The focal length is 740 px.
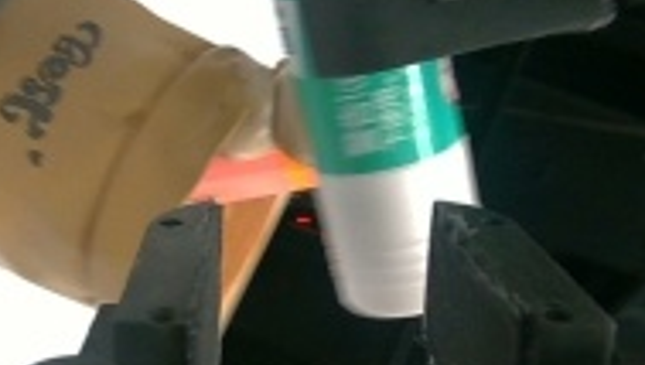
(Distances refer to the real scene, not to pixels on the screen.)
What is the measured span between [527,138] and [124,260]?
5.775 ft

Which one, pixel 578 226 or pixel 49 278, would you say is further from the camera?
pixel 578 226

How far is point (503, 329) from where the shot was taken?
0.250 feet

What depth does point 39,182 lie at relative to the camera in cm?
16.3

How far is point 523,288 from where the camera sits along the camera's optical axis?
7.7 cm

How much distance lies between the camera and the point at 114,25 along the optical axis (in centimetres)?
18.0

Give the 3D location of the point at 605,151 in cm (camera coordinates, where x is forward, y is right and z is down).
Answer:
(180.2, 65.7, -6.9)

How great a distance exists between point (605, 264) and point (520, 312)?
1815 mm

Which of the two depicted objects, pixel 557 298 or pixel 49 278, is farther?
pixel 49 278

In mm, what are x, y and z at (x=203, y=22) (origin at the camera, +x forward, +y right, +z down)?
(317, -51, -68)

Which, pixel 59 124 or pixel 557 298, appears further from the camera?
pixel 59 124

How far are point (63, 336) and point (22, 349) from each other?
0.092ft

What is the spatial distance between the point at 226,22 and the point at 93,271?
200 mm

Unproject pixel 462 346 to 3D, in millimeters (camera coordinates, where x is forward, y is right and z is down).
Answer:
(86, 16, 19)

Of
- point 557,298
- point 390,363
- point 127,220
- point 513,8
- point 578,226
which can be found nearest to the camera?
point 557,298

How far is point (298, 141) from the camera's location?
0.567 feet

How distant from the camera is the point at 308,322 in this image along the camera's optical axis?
1.817m

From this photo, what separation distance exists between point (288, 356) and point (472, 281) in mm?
1738

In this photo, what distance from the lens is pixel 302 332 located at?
178.9cm

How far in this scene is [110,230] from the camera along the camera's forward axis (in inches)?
6.27

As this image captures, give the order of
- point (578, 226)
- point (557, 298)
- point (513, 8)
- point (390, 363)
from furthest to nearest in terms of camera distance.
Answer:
point (578, 226)
point (390, 363)
point (513, 8)
point (557, 298)

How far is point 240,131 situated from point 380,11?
0.077 m

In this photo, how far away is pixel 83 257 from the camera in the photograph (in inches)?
6.42
